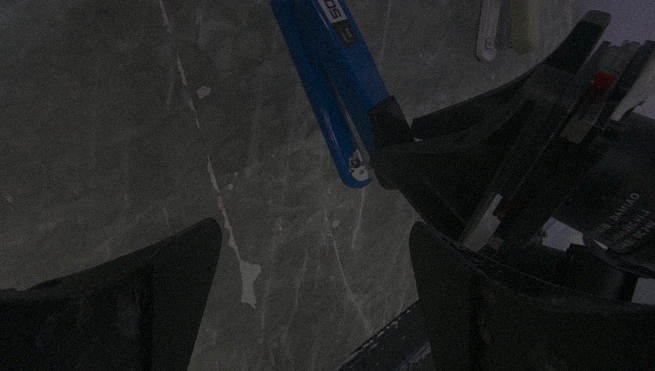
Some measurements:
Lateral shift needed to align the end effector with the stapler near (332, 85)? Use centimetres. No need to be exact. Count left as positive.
-1

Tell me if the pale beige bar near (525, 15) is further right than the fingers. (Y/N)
Y

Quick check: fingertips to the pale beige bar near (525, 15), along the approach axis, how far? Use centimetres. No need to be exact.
25

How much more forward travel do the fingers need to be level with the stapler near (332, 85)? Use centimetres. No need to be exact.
11

